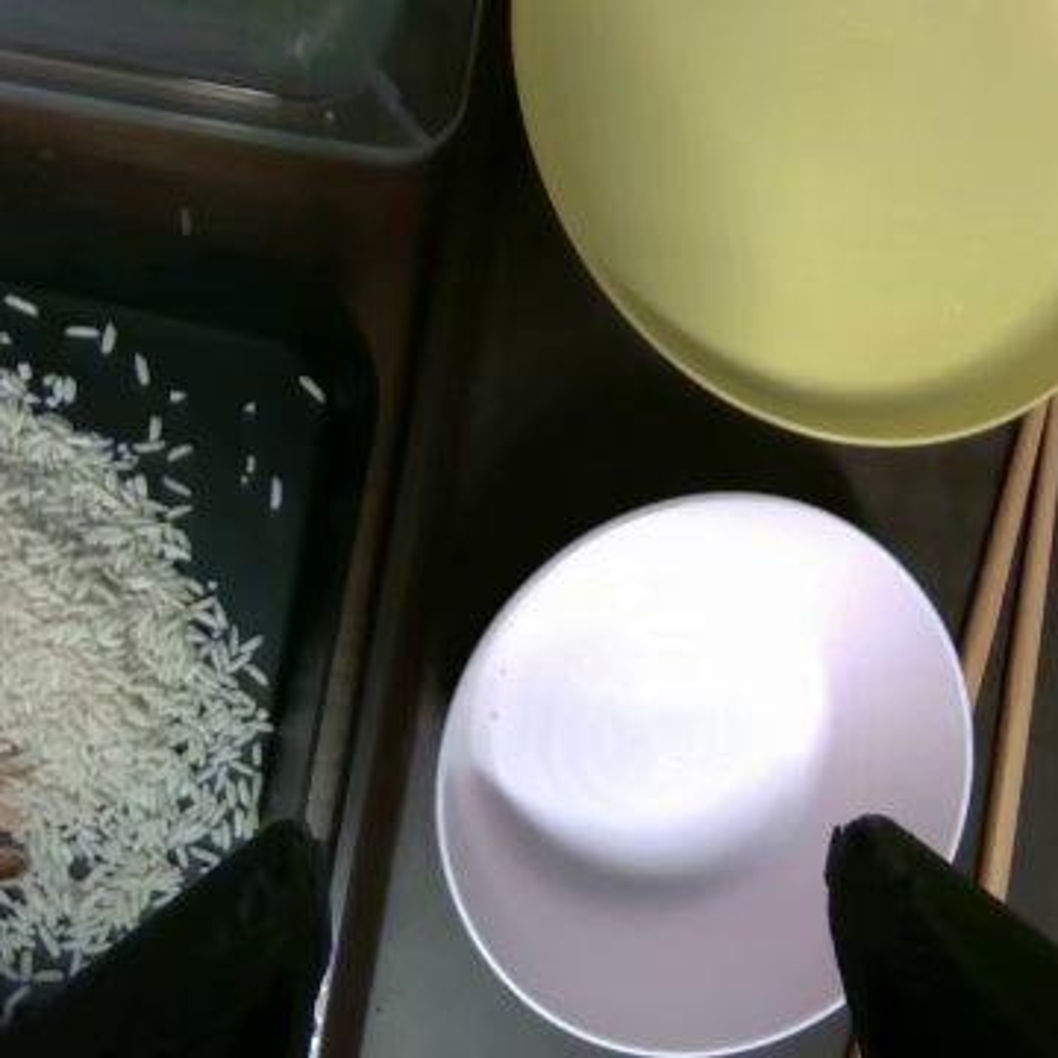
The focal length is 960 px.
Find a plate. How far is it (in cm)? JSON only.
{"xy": [712, 703], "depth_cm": 24.5}
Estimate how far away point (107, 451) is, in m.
0.208
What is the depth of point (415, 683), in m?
0.229
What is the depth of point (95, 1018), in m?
0.061
